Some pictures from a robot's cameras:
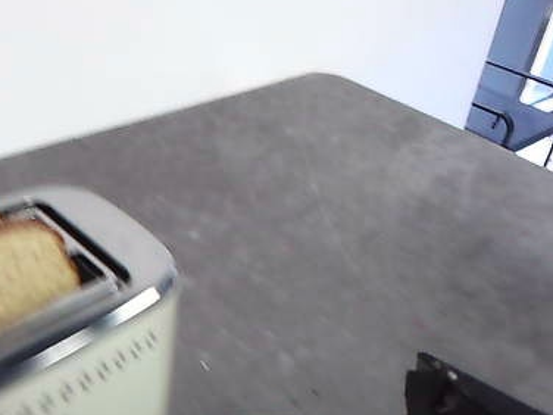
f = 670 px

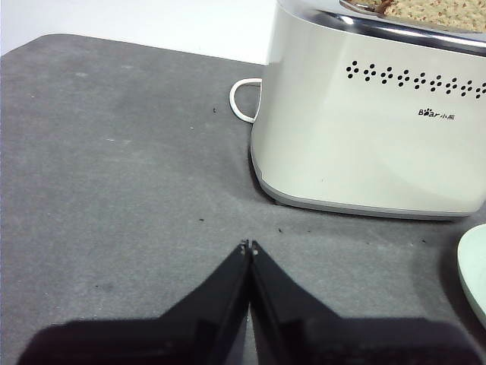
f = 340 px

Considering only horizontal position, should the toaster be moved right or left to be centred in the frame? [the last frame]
Left.
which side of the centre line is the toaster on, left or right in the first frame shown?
Left.
